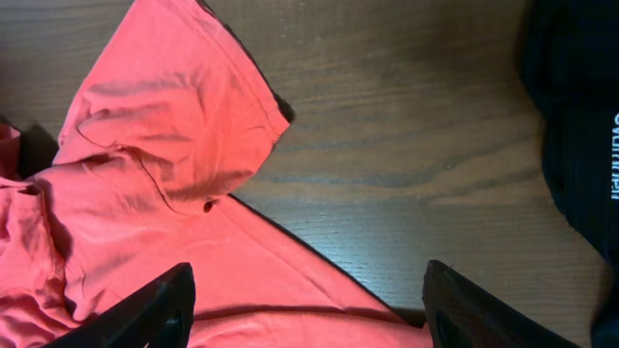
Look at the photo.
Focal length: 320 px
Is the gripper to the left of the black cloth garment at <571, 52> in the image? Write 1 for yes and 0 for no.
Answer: 1
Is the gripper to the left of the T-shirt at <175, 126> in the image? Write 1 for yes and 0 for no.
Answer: 0
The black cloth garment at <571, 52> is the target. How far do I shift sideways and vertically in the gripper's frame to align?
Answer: 6.4 inches to the right; 2.3 inches up
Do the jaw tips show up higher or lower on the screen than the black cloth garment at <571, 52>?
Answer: lower
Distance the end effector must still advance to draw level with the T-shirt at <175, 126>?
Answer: 7.9 inches
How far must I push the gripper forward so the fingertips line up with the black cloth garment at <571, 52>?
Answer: 5.3 inches
